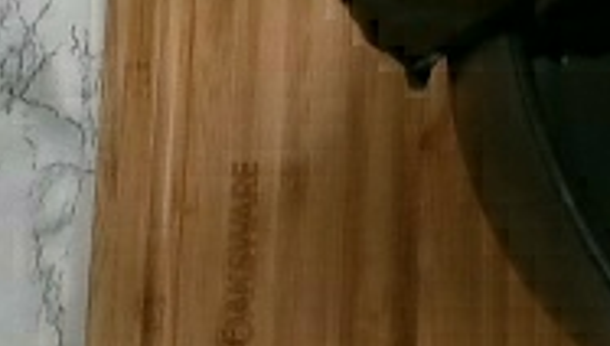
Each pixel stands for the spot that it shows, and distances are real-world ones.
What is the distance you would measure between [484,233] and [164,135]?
3.46 inches

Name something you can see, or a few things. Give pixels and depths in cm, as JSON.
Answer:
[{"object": "board", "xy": [288, 269], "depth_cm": 25.8}]

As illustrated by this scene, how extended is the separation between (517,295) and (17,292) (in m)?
0.138

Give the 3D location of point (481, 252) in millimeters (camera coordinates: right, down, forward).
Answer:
(45, 20, 256)

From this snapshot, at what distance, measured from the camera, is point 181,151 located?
0.880 ft

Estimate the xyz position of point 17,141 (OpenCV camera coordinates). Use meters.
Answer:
(-0.084, -0.009, 0.294)

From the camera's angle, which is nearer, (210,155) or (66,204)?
(210,155)

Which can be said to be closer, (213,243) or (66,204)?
(213,243)

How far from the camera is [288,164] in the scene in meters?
0.265

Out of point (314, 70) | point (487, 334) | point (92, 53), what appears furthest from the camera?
point (92, 53)

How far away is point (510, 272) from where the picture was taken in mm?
254

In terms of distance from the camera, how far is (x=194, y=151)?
268 millimetres

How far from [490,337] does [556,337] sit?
0.016m

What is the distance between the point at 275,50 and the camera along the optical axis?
0.274 m

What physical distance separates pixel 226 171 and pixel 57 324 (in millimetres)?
67

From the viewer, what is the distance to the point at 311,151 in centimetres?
26.6

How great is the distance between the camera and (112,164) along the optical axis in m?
0.268

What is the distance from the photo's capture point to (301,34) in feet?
0.903
